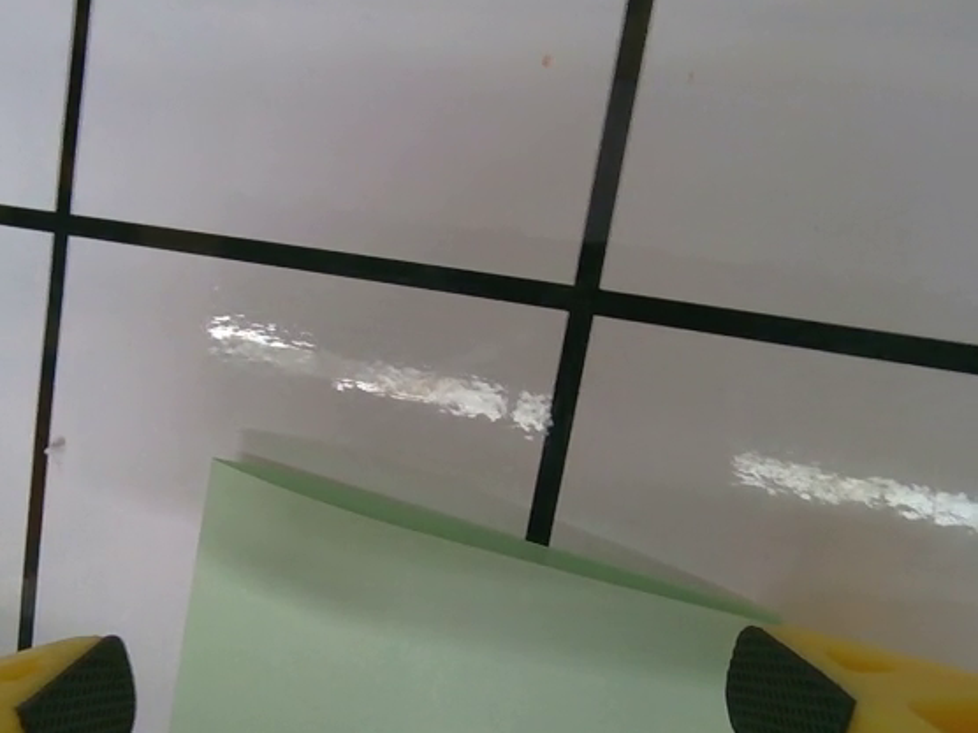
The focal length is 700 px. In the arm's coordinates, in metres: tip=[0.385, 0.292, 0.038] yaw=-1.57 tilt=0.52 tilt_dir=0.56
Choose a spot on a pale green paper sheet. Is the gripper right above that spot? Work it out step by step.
Pale green paper sheet: pixel (386, 677)
Where the gripper would land: (471, 613)
Gap right in the image ≈ -0.016 m
Gap up in the image ≈ -0.013 m
Image right, in the arm's axes = (cos(yaw), sin(yaw)) = (cos(-1.57), sin(-1.57)) = (0.001, -1.000)
Image up, in the arm's axes = (-sin(yaw), cos(yaw)) = (1.000, 0.001)
Move = gap right · image right + gap up · image up = -0.016 · (0.001, -1.000) + (-0.013) · (1.000, 0.001) = (-0.013, 0.016) m
Goal = tip + move = (0.385, 0.292) + (-0.013, 0.016) = (0.372, 0.308) m
Distance to move = √((-0.013)² + 0.016²) = 0.021 m
Lined up (within 0.02 m)? 0.021 ≥ 0.02, so no
